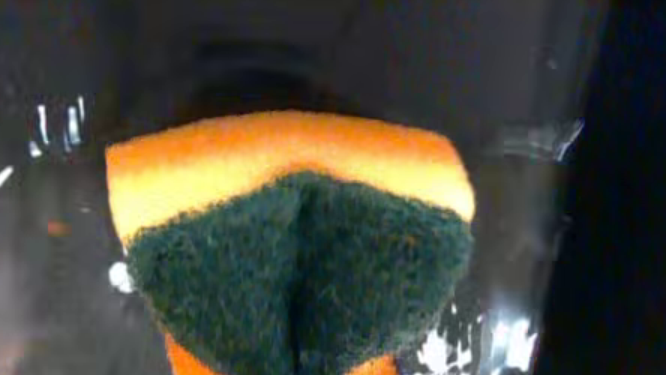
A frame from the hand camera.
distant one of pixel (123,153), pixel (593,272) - pixel (593,272)
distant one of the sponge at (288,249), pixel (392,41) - pixel (392,41)
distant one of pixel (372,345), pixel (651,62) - pixel (651,62)
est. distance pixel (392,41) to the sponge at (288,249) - 0.058 m
